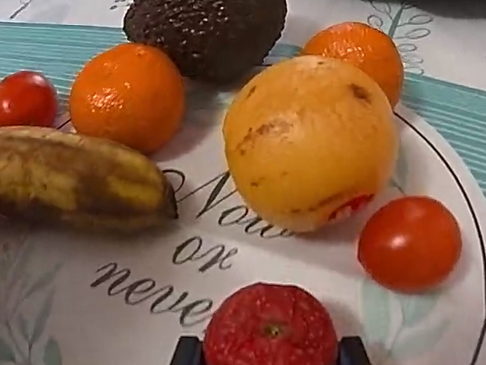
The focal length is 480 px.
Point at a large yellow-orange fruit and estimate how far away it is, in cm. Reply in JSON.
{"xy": [309, 144], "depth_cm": 12.1}
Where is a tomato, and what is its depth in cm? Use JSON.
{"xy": [409, 242], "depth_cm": 12.7}
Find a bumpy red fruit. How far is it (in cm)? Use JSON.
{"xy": [270, 348], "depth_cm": 10.6}
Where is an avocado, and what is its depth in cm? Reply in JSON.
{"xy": [206, 8], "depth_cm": 16.7}
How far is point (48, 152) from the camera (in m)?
0.145
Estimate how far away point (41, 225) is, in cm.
16.8
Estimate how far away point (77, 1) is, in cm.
27.7
